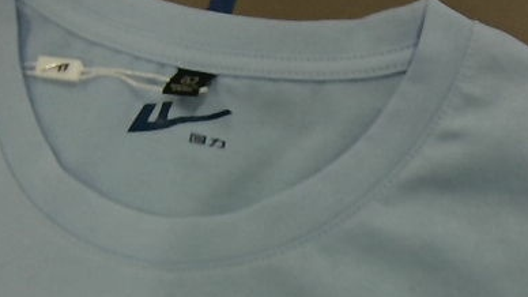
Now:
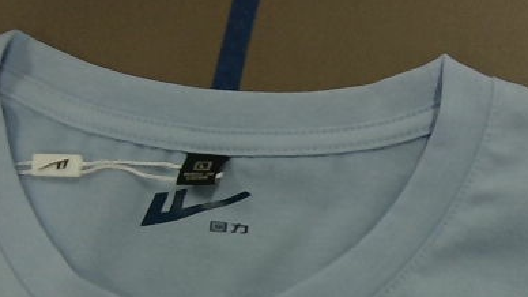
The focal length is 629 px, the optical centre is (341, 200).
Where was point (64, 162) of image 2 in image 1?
[65, 66]
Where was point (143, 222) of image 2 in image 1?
[130, 129]
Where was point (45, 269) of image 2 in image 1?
[34, 164]
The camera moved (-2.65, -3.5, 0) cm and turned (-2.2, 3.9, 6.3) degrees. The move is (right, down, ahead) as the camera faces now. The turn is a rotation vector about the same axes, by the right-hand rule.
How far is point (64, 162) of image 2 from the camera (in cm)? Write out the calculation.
Match in image 1: (65, 66)
Lens distortion: small
Corrected for the turn = (65, 66) rotated by (2.2, -3.9, -6.3) degrees = (-5, 71)
Parallax in y = 71 - 162 = -91 px
Pixels from centre = 71 - 200 = -129 px
Depth = (focal length · move down - pixels from centre · move ahead) / parallax = (629 · (-3.5) - (-129) · 0) / (-91) = (-2201.5 - 0) / (-91) = -2201.5 / (-91) = 24.2 cm
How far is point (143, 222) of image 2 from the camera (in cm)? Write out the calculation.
Match in image 1: (130, 129)
Lens distortion: small
Corrected for the turn = (130, 129) rotated by (2.2, -3.9, -6.3) degrees = (72, 129)
Parallax in y = 129 - 222 = -93 px
Pixels from centre = 129 - 200 = -71 px
Depth = (focal length · move down - pixels from centre · move ahead) / parallax = (629 · (-3.5) - (-71) · 0) / (-93) = (-2201.5 - 0) / (-93) = -2201.5 / (-93) = 23.7 cm
